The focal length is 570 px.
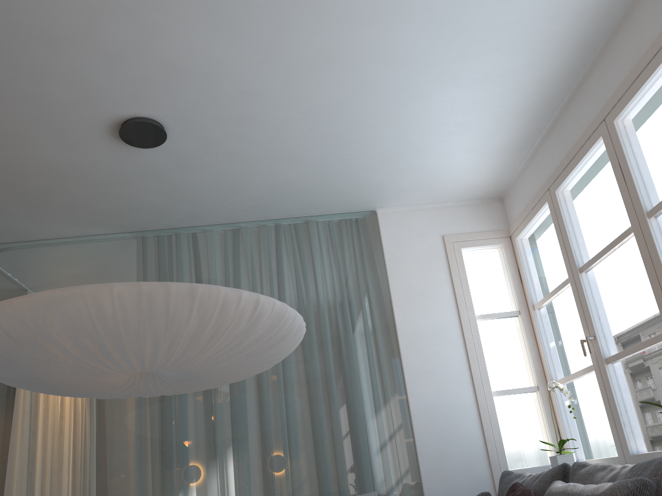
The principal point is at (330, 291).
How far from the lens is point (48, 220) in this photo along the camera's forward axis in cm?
376

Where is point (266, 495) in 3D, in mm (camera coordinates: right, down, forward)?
(-393, 1253, 3495)

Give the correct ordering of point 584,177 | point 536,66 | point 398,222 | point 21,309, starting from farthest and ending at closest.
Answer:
point 584,177, point 398,222, point 536,66, point 21,309

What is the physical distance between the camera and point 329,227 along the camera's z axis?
13.5ft

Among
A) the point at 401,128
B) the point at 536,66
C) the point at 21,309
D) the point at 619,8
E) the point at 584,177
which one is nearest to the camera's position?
the point at 21,309

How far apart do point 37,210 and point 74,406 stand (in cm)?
127

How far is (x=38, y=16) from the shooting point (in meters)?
2.26

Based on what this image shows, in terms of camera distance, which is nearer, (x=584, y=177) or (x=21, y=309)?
(x=21, y=309)

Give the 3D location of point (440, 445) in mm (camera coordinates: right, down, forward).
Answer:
(699, 985, 3645)

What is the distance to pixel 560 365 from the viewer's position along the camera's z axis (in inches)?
1378

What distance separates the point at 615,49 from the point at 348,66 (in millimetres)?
1276

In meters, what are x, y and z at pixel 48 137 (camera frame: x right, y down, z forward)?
(-1.47, -0.79, 2.96)

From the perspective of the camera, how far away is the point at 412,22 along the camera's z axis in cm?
253

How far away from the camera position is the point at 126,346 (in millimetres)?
2082

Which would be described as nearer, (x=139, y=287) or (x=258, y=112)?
(x=139, y=287)

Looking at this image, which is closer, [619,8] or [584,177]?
[619,8]

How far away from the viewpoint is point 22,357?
6.91 feet

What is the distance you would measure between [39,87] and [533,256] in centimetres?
3628

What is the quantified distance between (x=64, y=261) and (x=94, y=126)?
1.36 m

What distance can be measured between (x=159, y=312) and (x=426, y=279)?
240 cm

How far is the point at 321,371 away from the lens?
12.4ft

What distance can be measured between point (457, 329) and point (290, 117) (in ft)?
5.99

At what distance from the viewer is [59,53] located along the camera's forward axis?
2448 mm
